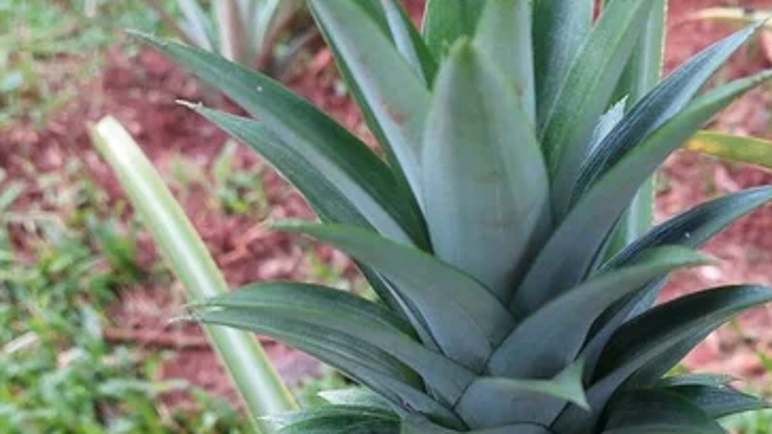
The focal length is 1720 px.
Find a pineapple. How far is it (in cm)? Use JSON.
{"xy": [515, 415], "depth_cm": 49.5}
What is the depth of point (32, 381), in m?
1.07
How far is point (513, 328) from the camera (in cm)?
48.3
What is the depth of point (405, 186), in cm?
48.8
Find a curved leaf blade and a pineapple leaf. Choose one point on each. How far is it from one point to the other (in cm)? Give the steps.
Curved leaf blade: pixel (481, 173), depth ≈ 44.9 cm
Pineapple leaf: pixel (615, 43), depth ≈ 46.3 cm
Offset in the image plane ≈ 5.1 cm
Depth offset = 46.3 − 44.9 = 1.4 cm
Distance = √(offset in the image plane² + depth offset²) = √(5.1² + 1.4²) = 5.3 cm
